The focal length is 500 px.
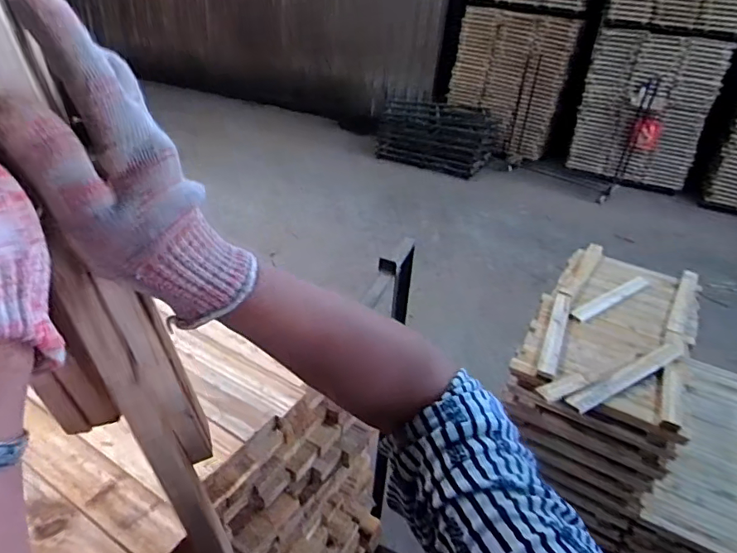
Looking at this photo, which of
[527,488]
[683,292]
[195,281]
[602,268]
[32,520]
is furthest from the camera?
[602,268]

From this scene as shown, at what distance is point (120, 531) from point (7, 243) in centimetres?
29.0

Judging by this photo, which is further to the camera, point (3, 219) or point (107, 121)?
point (107, 121)

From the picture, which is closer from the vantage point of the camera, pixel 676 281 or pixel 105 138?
pixel 105 138

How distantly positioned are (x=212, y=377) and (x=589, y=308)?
61.04 inches

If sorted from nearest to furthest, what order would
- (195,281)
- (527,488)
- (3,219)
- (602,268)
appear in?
(3,219) < (195,281) < (527,488) < (602,268)

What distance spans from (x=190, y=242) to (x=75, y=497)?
0.29 metres

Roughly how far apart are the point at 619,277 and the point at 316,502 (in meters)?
1.69

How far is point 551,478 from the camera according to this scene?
1642 mm

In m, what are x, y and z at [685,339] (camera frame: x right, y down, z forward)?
(1.036, 0.205, 1.637)

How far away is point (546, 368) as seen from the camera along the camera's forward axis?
1529 millimetres

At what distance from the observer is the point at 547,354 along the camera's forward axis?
5.126 ft

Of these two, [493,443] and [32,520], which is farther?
[32,520]

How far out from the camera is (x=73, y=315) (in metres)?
0.27

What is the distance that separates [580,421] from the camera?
148.2 centimetres

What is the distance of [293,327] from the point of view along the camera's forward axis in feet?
1.06

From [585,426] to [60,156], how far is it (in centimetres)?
156.1

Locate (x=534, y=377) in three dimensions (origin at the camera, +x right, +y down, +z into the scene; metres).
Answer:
(0.504, 0.308, 1.520)

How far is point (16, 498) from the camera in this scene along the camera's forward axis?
23.6cm

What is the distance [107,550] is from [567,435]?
56.43 inches

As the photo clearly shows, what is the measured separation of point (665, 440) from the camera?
1.33m

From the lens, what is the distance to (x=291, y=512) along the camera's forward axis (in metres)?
0.58

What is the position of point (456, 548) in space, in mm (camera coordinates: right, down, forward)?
(52, 161, 296)
